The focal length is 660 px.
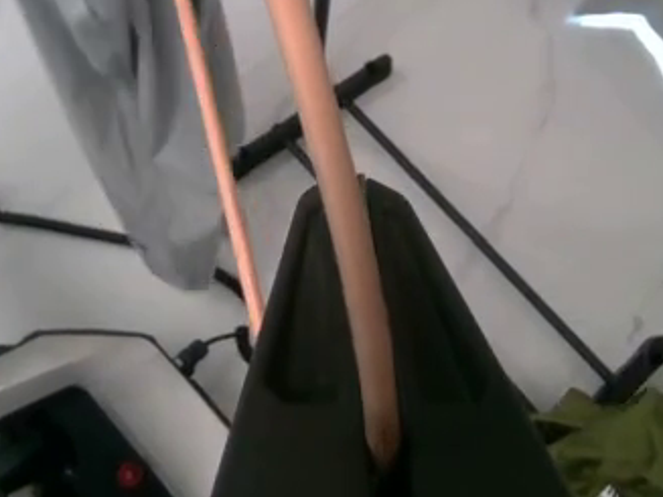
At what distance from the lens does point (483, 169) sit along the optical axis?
1282 mm

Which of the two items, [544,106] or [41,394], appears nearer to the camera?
[41,394]

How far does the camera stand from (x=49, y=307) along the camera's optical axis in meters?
1.111

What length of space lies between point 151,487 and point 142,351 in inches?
6.40

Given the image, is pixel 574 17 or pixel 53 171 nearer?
pixel 53 171

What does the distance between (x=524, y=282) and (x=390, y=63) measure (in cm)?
50.0

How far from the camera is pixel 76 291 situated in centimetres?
112.5

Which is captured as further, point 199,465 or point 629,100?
point 629,100

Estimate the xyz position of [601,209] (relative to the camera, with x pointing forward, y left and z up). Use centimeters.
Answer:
(127.4, -51.1, 7.4)

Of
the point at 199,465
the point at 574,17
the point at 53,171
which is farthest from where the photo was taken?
the point at 574,17

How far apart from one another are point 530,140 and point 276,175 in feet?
1.660

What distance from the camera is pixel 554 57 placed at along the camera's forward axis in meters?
1.383

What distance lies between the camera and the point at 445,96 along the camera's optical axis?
133.1 cm

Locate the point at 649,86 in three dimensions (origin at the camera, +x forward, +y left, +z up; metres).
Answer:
(1.378, -0.658, 0.337)

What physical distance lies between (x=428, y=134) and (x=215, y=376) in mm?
613

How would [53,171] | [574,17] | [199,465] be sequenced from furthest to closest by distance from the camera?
[574,17] > [53,171] > [199,465]

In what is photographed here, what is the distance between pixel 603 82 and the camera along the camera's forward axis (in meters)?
1.373

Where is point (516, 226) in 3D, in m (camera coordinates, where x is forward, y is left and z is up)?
(1.247, -0.343, 0.042)

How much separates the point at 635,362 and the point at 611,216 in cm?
28.4

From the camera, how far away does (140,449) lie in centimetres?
79.4

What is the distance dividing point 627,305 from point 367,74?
64.5cm

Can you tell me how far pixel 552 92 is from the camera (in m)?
1.355

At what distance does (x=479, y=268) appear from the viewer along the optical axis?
1209 mm
